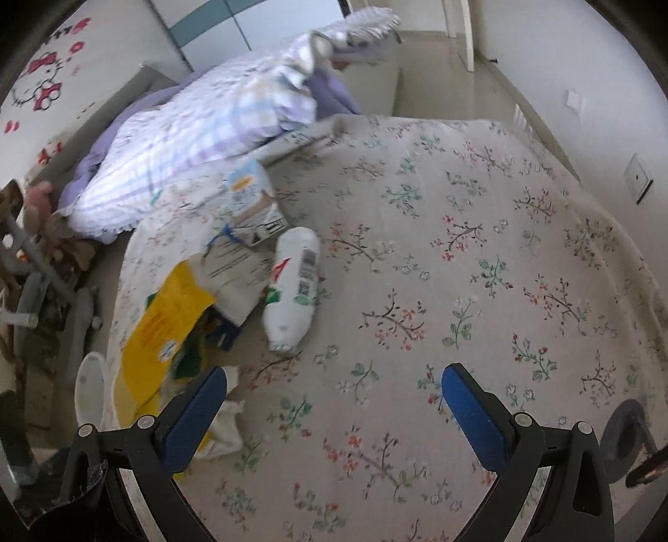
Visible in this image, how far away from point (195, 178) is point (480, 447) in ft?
1.41

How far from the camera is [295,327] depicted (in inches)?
7.75

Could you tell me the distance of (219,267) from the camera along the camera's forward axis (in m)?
0.21

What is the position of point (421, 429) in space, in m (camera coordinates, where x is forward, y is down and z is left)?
(0.168, 0.103, -0.064)

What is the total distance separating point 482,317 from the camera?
0.622 ft

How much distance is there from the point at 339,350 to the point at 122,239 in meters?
1.54

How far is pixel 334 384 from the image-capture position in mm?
198

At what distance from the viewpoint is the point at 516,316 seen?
180mm

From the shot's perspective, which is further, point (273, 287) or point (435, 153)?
point (435, 153)

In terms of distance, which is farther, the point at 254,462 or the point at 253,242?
the point at 253,242

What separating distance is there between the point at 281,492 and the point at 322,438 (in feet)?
0.21

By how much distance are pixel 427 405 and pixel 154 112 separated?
1553 mm

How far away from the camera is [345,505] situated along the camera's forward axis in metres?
0.15

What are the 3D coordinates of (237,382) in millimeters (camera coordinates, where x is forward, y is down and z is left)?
(214, 81, 90)

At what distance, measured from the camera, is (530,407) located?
14.6cm

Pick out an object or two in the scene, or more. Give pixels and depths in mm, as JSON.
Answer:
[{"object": "white bottle", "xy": [292, 292], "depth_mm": 205}]

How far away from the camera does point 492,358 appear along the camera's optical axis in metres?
0.17

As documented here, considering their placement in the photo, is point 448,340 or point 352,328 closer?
point 448,340
